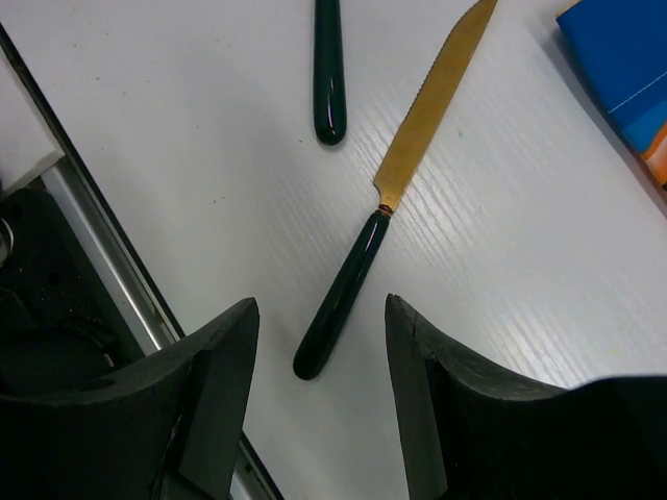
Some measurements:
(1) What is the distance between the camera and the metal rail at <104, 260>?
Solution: approximately 20.5 cm
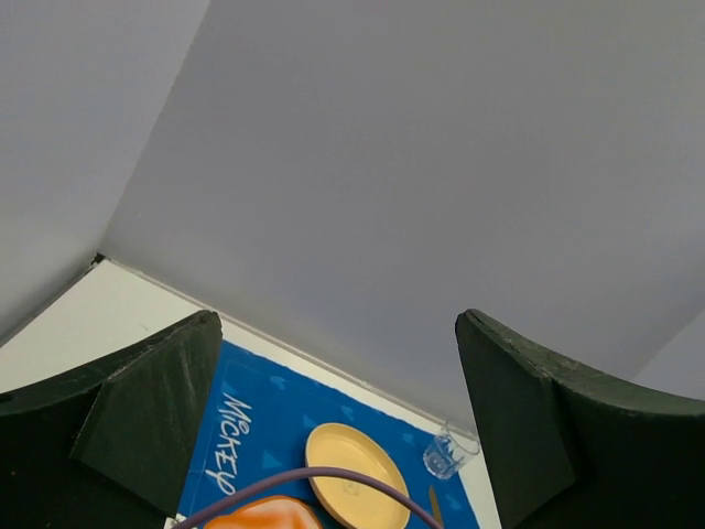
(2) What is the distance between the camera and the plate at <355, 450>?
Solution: approximately 75.1 cm
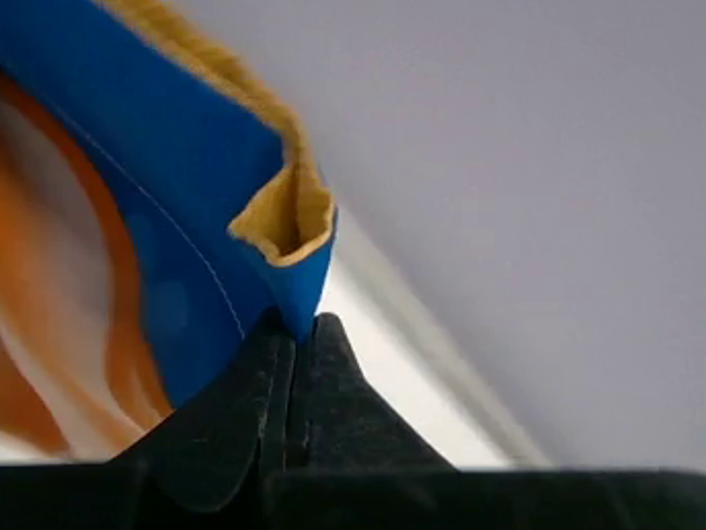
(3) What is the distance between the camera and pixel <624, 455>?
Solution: approximately 60.2 cm
